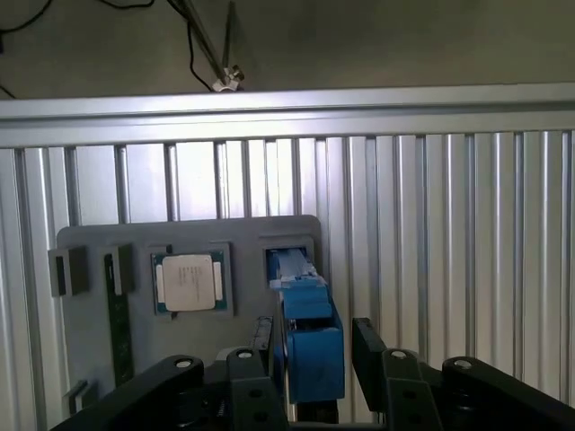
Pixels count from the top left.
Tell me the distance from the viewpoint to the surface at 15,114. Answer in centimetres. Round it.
27 cm

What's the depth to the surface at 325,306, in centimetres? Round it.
12 cm

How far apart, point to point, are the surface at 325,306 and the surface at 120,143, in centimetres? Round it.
23 cm

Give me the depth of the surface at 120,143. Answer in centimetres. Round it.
28 cm

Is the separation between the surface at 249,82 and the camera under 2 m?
yes

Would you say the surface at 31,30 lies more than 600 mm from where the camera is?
yes

